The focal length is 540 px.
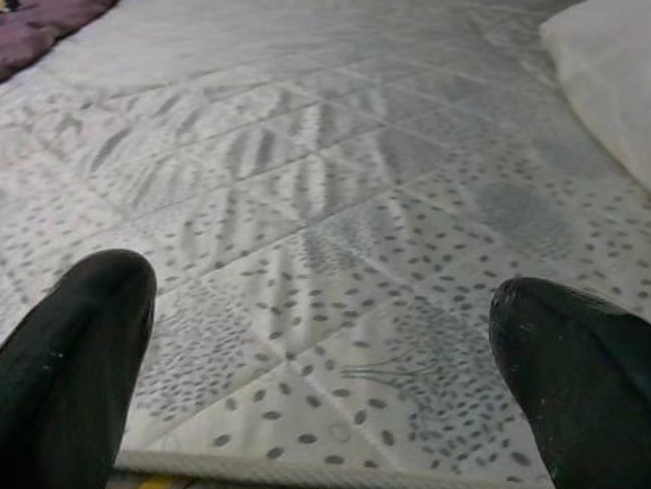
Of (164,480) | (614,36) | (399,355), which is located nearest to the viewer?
(164,480)

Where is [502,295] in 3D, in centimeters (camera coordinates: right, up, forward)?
(3.3, -1.0, 10.2)

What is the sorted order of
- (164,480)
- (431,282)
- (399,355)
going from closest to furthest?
(164,480) → (399,355) → (431,282)

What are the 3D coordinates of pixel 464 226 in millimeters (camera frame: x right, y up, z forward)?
(105, 13, 422)

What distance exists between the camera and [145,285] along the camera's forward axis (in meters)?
0.095

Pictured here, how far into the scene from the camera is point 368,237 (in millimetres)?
409

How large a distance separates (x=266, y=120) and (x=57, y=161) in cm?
22.3

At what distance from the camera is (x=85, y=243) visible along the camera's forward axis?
408 mm

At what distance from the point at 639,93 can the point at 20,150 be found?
1.958ft

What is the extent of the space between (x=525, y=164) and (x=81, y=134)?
0.460 m

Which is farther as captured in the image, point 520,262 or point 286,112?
point 286,112

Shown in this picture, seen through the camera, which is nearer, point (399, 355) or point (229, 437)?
point (229, 437)

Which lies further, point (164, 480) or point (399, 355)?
point (399, 355)

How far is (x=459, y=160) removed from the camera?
51.9 centimetres

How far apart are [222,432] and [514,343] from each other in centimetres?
20.8

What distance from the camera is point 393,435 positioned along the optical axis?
0.269 metres

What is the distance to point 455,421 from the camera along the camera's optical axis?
274mm

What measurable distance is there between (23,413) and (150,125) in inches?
23.07

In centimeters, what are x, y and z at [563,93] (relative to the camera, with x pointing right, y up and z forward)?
(28.1, 17.8, 66.2)

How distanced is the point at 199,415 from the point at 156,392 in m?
0.031

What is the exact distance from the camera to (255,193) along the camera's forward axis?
1.537ft

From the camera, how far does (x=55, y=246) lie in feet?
1.331

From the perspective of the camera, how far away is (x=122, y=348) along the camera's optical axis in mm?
85
